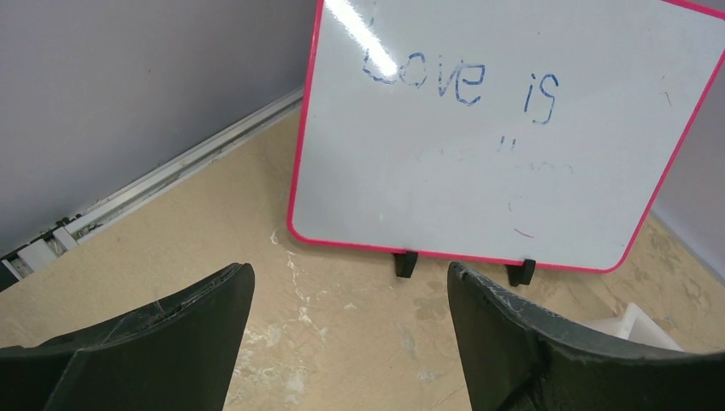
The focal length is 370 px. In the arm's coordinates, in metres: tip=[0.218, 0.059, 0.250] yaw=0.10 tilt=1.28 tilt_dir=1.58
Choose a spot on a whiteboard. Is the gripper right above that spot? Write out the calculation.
Whiteboard: at (499, 111)
Where the gripper would land: (287, 334)
Offset right in the picture ≈ 0.169 m
Offset up in the picture ≈ 0.196 m
Picture right, in the arm's axes = (cos(yaw), sin(yaw)) = (cos(0.10), sin(0.10)) = (0.995, 0.100)
Picture up, in the arm's axes = (-sin(yaw), cos(yaw)) = (-0.100, 0.995)
Move = offset right × picture right + offset up × picture up = 0.169 × (0.995, 0.100) + 0.196 × (-0.100, 0.995) = (0.149, 0.212) m
Goal = tip + move = (0.218, 0.059) + (0.149, 0.212) = (0.367, 0.271) m
Distance to move = √(0.149² + 0.212²) = 0.259 m
Lined up (within 0.02 m)? 0.259 ≥ 0.02, so no
